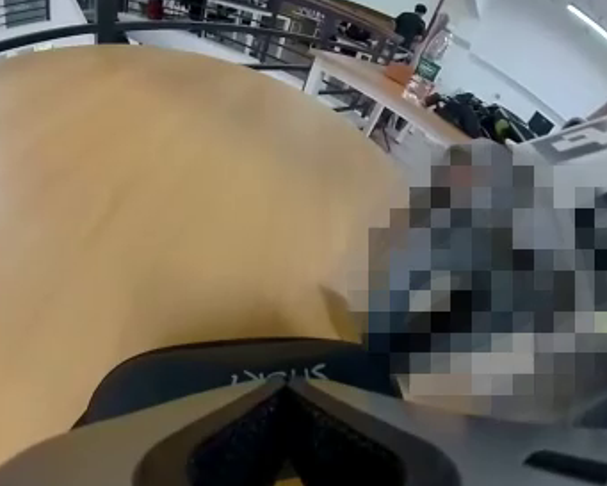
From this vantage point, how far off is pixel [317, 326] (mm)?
The depth is 204 mm.
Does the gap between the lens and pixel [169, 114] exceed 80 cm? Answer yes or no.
no
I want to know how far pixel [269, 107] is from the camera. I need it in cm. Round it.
45 cm or so.
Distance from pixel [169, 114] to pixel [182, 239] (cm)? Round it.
Around 23 cm, point to point.
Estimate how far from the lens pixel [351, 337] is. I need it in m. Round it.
Somewhere near 0.21 m.
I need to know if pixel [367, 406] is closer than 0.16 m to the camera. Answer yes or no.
yes
